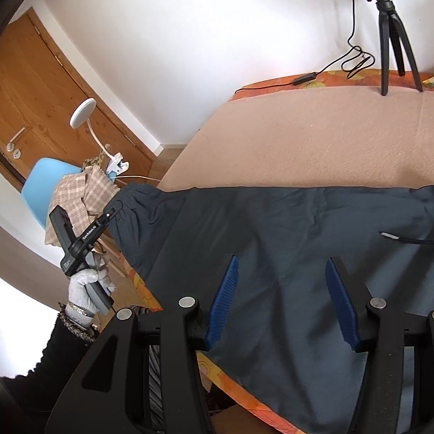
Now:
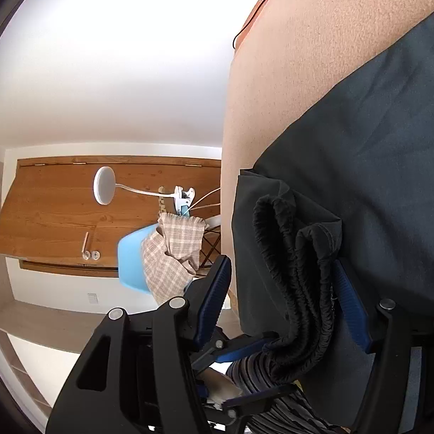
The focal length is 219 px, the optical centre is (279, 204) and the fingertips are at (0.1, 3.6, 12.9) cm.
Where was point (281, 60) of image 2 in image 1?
[256, 143]
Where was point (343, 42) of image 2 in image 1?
[290, 166]
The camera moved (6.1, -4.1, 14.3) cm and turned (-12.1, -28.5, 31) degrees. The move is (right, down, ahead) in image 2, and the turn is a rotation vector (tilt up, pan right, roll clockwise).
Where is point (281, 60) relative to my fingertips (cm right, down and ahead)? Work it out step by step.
Match in image 1: (256, 143)
Lens distortion: noticeable, but triangulation still works here
Without the rotation = (256, 143) rotated by (12.1, 28.5, -31) degrees = (320, 80)
Shift in x = 320 − 281 = 39 px
Pixels from centre = 320 − 279 = 41 px
Depth = (focal length × move right − pixels from centre × move ahead) / shift = (219 × 6.1 − 41 × 14.3) / 39 = (1335.9 − 586.3) / 39 = 749.6 / 39 = 19.2 cm
Right of the camera ≈ 0.1 cm
Down from the camera ≈ -14.9 cm
From the fingertips = (right, down, depth) − fingertips = (0.1, -14.9, 19.2) − (0.1, 3.6, 12.9) = (0.0, -18.5, 6.3) cm
Would the fingertips close on that exact spot? no
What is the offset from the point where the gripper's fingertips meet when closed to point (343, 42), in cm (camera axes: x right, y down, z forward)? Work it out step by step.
Match in image 1: (290, 166)
Lens distortion: too large to triangulate
Depth ≈ 11.3 cm
Right of the camera ≈ 4.3 cm
Down from the camera ≈ -10.9 cm
From the fingertips = (right, down, depth) − fingertips = (4.3, -10.9, 11.3) − (0.1, 3.6, 12.9) = (4.2, -14.5, -1.6) cm
Would the fingertips close on that exact spot? no
